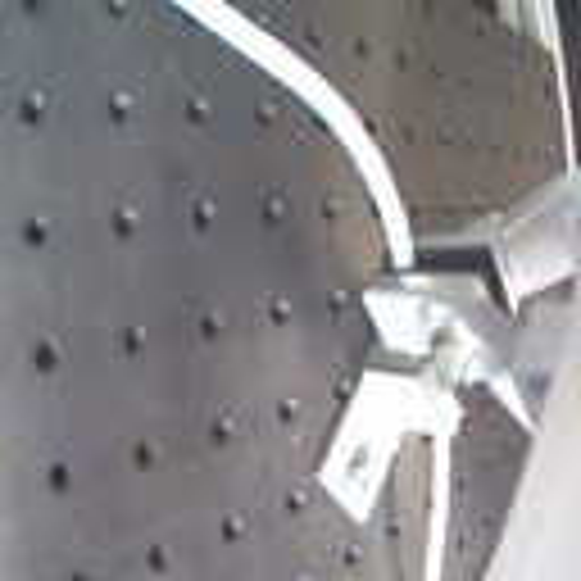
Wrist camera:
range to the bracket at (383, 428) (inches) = 6.9
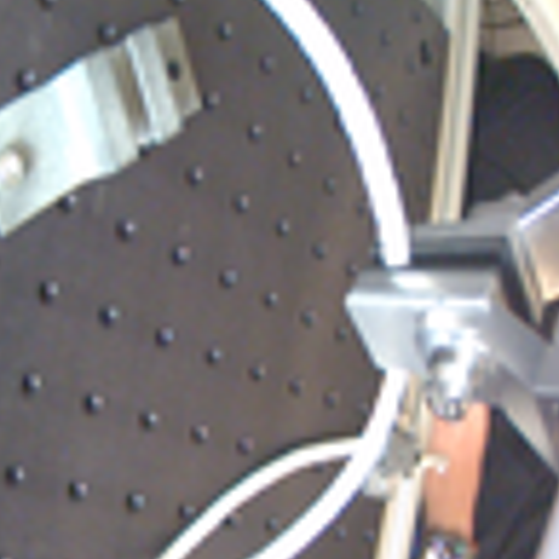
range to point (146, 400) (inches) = 8.8
